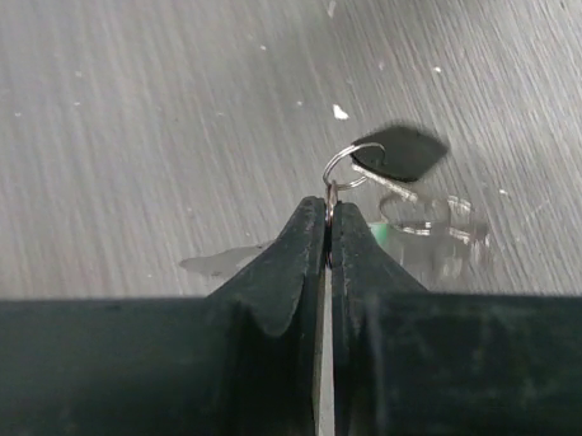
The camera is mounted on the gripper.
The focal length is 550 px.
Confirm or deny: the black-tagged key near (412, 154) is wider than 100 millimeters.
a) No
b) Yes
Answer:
a
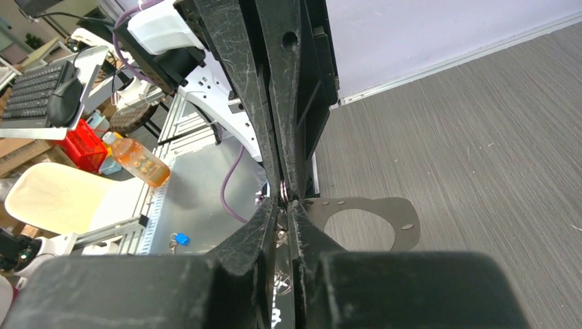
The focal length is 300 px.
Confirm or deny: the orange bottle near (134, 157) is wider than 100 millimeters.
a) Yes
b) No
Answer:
b
